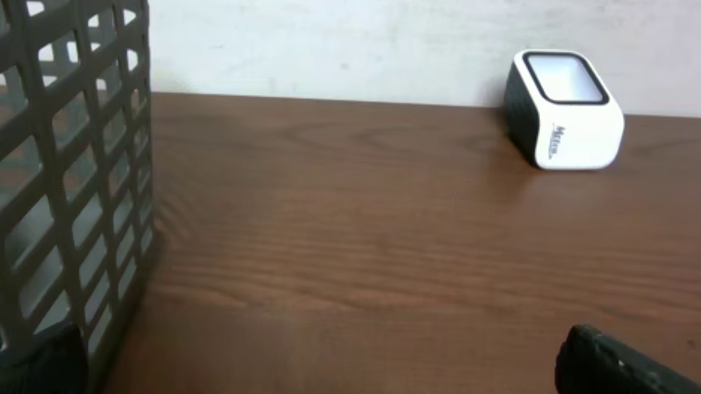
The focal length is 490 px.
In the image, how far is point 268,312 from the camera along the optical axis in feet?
1.052

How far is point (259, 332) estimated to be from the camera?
1.008ft

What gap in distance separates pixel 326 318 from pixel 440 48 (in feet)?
1.270

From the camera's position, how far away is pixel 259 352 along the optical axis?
11.56 inches

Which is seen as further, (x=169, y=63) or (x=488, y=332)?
(x=169, y=63)

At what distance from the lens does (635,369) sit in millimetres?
77

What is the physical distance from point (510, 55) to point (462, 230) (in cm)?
28.8

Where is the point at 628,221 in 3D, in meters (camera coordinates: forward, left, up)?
(0.434, -0.240, -0.021)

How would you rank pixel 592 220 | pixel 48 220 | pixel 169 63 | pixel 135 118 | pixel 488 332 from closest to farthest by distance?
pixel 48 220 → pixel 135 118 → pixel 488 332 → pixel 592 220 → pixel 169 63

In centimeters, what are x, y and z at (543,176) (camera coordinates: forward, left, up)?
(48.8, -18.8, 2.0)

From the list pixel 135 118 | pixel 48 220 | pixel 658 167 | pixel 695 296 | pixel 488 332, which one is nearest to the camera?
pixel 48 220

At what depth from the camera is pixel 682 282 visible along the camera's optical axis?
374 mm

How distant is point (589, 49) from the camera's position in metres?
0.591

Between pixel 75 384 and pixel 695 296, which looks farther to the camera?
pixel 695 296

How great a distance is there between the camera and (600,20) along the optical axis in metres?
0.571

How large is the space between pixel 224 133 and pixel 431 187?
228mm

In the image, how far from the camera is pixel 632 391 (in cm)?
7.7

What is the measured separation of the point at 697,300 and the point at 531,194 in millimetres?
148

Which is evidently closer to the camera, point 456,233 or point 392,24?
point 456,233

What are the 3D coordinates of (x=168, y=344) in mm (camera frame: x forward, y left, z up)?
(292, 111, -90)

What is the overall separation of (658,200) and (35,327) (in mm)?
499

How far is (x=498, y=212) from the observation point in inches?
17.07

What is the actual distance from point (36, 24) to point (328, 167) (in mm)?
341
